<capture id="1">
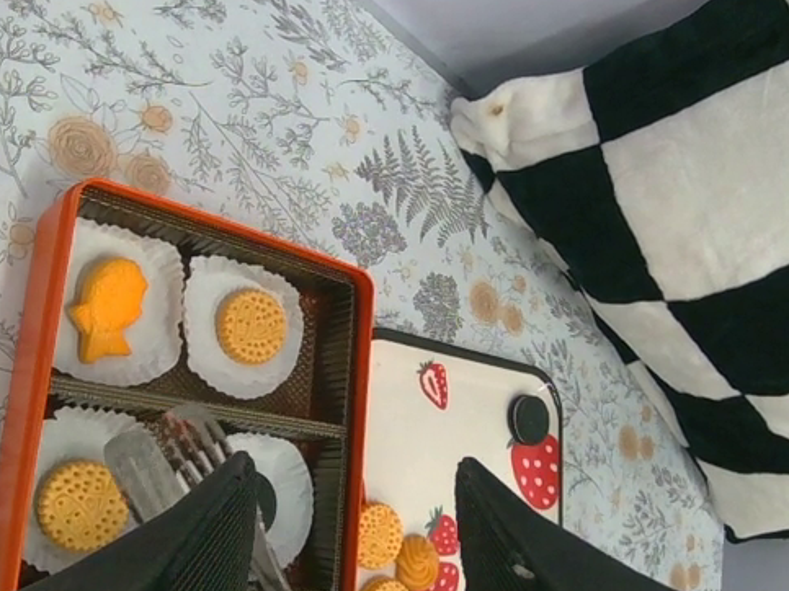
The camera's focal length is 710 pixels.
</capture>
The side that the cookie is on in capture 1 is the left.
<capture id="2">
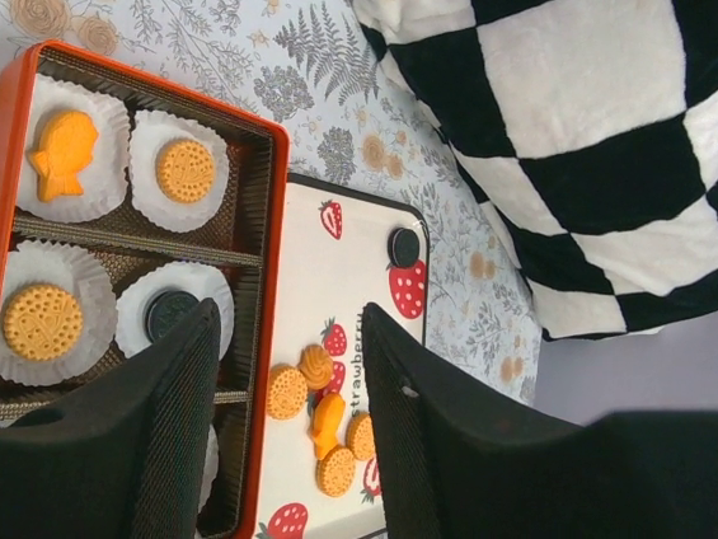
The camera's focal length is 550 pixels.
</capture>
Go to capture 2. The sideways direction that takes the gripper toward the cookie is left.
